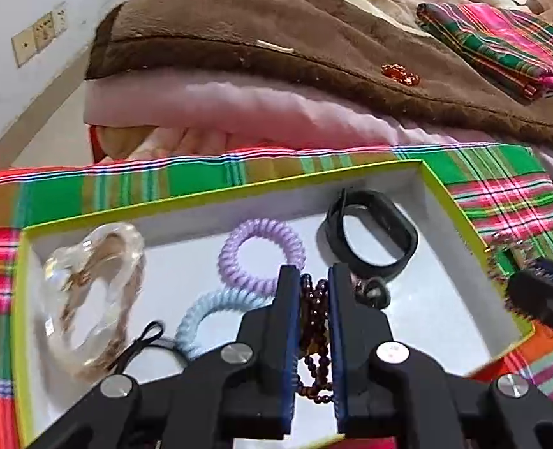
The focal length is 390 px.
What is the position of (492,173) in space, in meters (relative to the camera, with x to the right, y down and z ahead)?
(0.196, -0.042, 0.317)

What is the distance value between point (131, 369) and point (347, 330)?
6.03 inches

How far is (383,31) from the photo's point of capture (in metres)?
0.518

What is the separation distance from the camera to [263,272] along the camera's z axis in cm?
24.1

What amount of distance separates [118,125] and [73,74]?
35.55 inches

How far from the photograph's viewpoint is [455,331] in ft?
0.735

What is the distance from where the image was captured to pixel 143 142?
0.422m

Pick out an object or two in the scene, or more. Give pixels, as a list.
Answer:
- black band (370,240)
- blue coil tie (207,307)
- dark bead bracelet (313,336)
- yellow-rimmed white tray (452,197)
- purple coil tie (262,251)
- black hair tie (149,342)

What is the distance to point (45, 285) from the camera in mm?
175

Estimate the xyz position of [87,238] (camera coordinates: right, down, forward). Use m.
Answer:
(-0.108, 0.011, 0.206)

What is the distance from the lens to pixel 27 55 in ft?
2.836

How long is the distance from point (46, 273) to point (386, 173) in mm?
227

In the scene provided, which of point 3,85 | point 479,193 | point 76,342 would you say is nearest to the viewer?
point 76,342

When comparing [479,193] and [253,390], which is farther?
[479,193]

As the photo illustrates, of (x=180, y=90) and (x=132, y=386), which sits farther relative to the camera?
(x=180, y=90)

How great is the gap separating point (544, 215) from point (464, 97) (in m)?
0.216

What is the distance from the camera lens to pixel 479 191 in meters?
0.301

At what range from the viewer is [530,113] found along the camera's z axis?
454 mm
